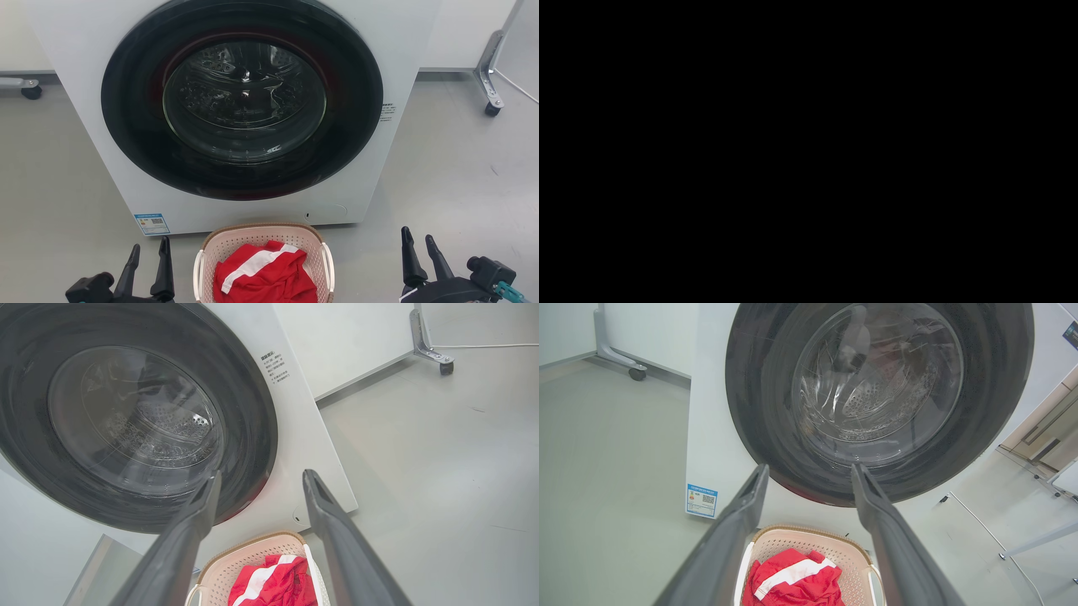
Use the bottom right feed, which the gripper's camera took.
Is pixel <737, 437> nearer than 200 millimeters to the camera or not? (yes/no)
no
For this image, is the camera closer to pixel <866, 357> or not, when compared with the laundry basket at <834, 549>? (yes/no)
yes
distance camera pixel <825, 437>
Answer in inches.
approx. 16.4 inches
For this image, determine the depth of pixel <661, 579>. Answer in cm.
approx. 41.9 centimeters
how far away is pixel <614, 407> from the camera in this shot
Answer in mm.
approx. 724 millimeters
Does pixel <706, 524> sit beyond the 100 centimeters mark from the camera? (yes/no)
no
